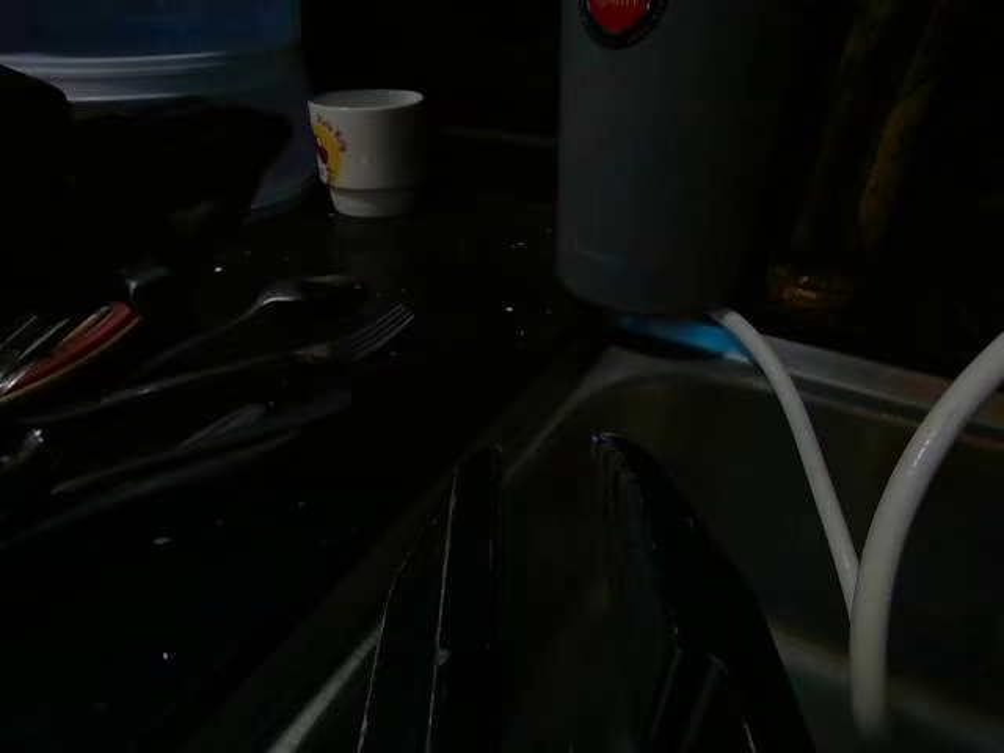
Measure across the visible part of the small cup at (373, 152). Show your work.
Actual size ≈ 7.4 cm
Edges: (317, 152), (419, 152)
Size in pixels = 419 - 317 = 102 px
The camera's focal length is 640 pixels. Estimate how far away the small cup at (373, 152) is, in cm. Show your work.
Distance from the camera = focal length × actual size / size in pixels = 640 × 7.4 / 102 = 46.4 cm
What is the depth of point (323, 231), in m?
0.463
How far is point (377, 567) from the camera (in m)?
0.223
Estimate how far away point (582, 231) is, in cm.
35.3
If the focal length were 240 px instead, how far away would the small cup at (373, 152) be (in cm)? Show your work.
Distance from the camera = focal length × actual size / size in pixels = 240 × 7.4 / 102 = 17.4 cm
